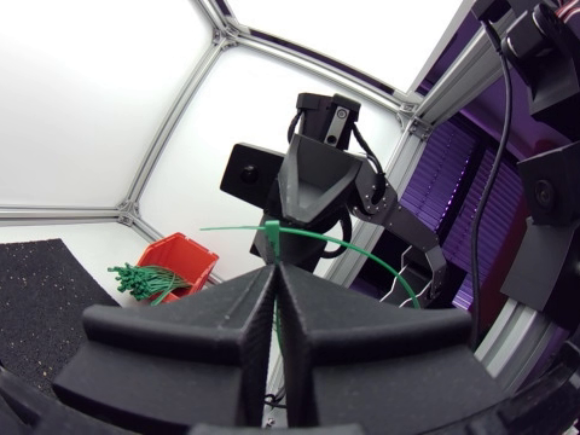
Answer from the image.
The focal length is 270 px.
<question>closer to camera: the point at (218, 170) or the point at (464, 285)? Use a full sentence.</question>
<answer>Of the point at (218, 170) and the point at (464, 285), the one in front from the camera's view is the point at (218, 170).</answer>
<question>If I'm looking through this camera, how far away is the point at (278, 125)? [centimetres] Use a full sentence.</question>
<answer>In camera coordinates, the point at (278, 125) has a depth of 81.1 cm.</answer>
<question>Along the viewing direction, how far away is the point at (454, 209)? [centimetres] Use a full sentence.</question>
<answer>The point at (454, 209) sits 227.1 cm from the camera.</answer>
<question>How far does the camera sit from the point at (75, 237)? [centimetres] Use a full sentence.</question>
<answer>In this image, the depth of the point at (75, 237) is roughly 56.9 cm.</answer>
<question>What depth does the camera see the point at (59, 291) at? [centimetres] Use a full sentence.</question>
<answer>The distance between the lens and the point at (59, 291) is 36.9 cm.</answer>
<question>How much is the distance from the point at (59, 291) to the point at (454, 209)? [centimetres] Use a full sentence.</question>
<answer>Measured in 3D, the distance from the point at (59, 291) to the point at (454, 209) is 276.7 cm.</answer>
